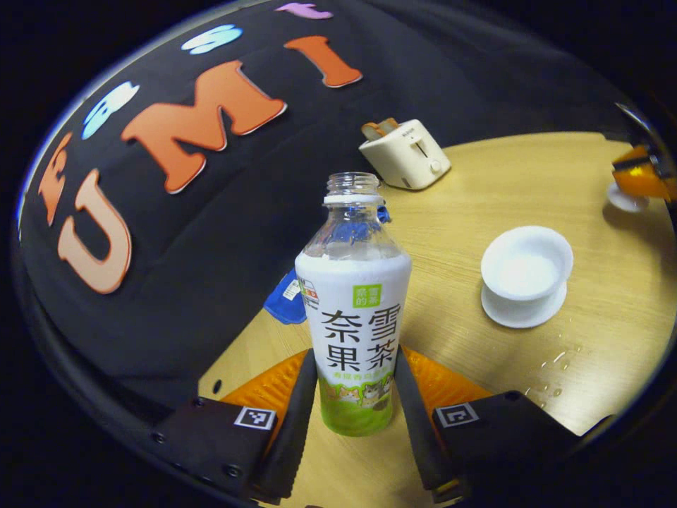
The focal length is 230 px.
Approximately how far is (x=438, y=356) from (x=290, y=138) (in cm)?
59.3

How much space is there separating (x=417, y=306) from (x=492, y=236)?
159mm

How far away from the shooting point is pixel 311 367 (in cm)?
11.6

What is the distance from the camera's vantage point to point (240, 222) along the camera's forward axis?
49.5 cm

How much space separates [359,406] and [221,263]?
49.1cm

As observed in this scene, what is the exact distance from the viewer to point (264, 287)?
55.8 centimetres

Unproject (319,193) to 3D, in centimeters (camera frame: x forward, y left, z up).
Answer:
(57.7, 5.1, 18.1)

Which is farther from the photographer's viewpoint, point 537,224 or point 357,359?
point 537,224

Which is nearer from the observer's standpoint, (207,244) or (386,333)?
(386,333)

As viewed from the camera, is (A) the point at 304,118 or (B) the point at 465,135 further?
(B) the point at 465,135

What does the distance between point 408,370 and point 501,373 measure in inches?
4.67

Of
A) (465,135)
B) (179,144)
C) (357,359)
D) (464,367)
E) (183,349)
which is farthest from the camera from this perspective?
(465,135)

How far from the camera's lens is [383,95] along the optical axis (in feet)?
1.855

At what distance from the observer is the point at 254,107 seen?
0.429 metres

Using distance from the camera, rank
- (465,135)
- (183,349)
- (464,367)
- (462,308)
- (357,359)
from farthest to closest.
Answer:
(465,135) → (183,349) → (462,308) → (464,367) → (357,359)

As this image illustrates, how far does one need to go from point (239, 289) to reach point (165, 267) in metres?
0.206

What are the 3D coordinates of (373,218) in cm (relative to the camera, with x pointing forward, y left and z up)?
(10.6, -1.7, 1.9)

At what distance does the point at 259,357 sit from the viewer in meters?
0.404

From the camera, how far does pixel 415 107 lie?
615 mm

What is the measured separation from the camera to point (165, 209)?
0.400m

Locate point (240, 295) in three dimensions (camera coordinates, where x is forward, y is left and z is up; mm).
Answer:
(532, 253, -118)

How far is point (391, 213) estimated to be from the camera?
1.707ft

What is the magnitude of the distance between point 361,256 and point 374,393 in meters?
0.095
